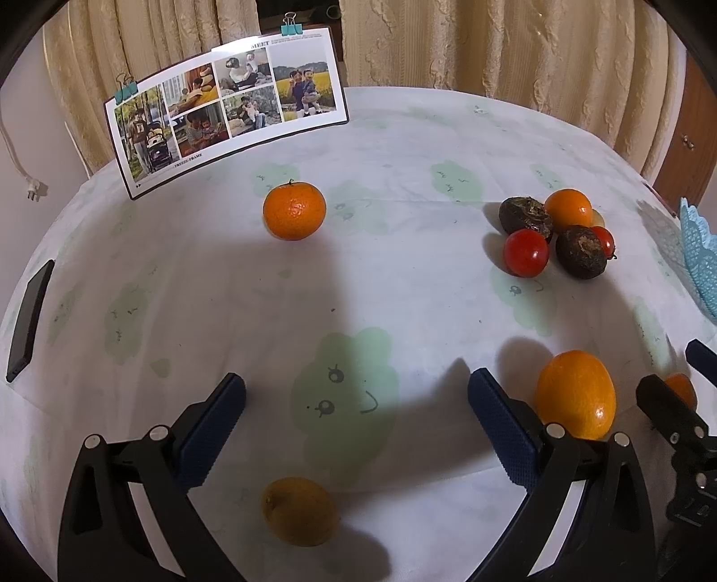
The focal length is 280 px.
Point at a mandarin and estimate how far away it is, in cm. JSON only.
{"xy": [294, 211], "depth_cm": 15.0}
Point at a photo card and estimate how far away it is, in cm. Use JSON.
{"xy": [226, 103], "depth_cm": 23.3}
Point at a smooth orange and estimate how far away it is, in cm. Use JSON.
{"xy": [576, 394], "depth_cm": 7.8}
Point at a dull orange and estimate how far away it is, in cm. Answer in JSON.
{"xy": [299, 511], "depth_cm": 6.7}
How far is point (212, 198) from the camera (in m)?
0.21
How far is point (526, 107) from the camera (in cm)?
48.7
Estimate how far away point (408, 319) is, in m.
0.13
